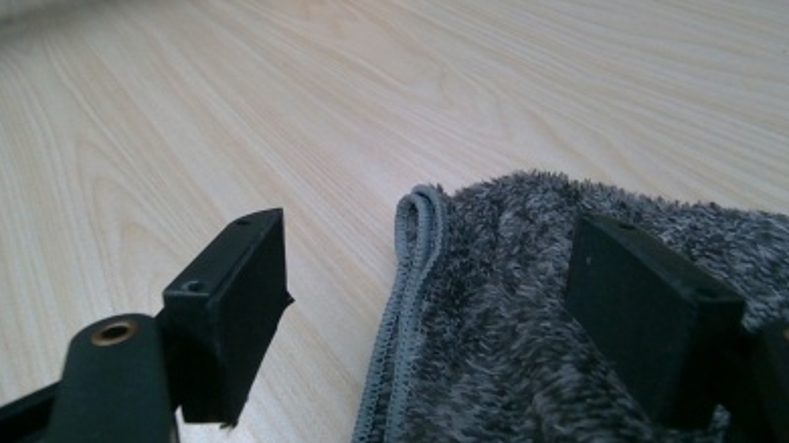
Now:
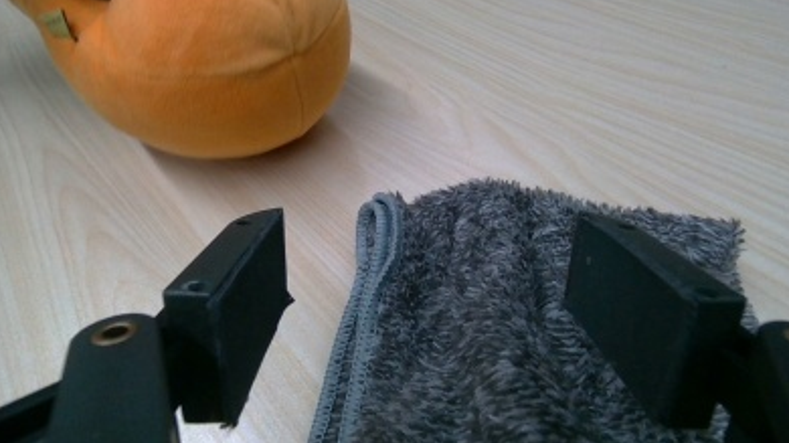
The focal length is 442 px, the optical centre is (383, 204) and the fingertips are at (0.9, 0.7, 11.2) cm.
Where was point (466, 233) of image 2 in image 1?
[512, 227]
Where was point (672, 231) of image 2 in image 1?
[740, 228]
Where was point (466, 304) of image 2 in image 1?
[518, 303]
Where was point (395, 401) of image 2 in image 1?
[444, 404]
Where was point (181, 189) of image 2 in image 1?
[212, 180]
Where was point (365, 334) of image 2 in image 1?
[408, 333]
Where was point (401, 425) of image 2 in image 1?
[454, 431]
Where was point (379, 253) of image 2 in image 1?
[422, 248]
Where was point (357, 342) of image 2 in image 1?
[399, 341]
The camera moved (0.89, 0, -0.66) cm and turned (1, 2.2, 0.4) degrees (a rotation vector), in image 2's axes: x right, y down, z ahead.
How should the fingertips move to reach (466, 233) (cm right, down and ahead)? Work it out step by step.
Match in image 1: (512, 227)
Lens distortion: small
Corrected for the turn = (512, 227) rotated by (-1, -2.2, -0.4) degrees = (494, 234)
Shift in x = 494 − 466 = 28 px
Pixels from centre = 494 − 383 = 111 px
Depth = (focal length × move right − pixels from centre × move ahead) / shift = (442 × 0.89 − 111 × (-0.66)) / 28 = (393.38 − (-73.26)) / 28 = 466.64 / 28 = 16.7 cm
Right of the camera = (x − centre x) × depth / focal length = (466 − 383) × 16.7 / 442 = 3.1 cm
Down from the camera = (y − centre y) × depth / focal length = (233 − 204) × 16.7 / 442 = 1.1 cm
From the fingertips = (right, down, depth) − fingertips = (3.1, 1.1, 16.7) − (0.9, 0.7, 11.2) = (2.2, 0.4, 5.5) cm
Between the fingers? no
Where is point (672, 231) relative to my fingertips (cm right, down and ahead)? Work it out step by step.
Match in image 1: (740, 228)
Lens distortion: small
Corrected for the turn = (740, 228) rotated by (-1, -2.2, -0.4) degrees = (713, 233)
Shift in x = 713 − 672 = 41 px
Pixels from centre = 713 − 383 = 330 px
Depth = (focal length × move right − pixels from centre × move ahead) / shift = (442 × 0.89 − 330 × (-0.66)) / 41 = (393.38 − (-217.8)) / 41 = 611.18 / 41 = 14.9 cm
Right of the camera ≈ 9.9 cm
Down from the camera ≈ 0.9 cm
From the fingertips = (right, down, depth) − fingertips = (9.9, 0.9, 14.9) − (0.9, 0.7, 11.2) = (9.0, 0.2, 3.7) cm
Between the fingers? no
